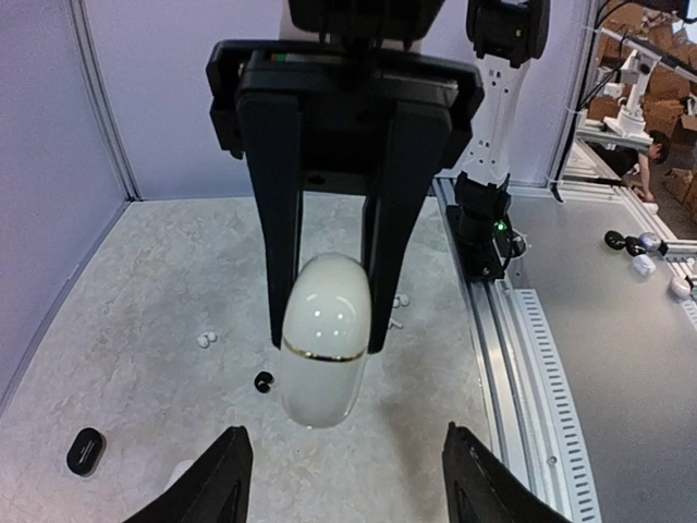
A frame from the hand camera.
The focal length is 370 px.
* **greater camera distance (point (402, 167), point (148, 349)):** point (148, 349)
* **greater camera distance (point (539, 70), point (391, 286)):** point (539, 70)
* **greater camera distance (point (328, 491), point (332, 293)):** point (328, 491)
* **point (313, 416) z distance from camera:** 3.4 in
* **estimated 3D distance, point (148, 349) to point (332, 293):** 19.7 in
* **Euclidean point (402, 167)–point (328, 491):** 14.5 in
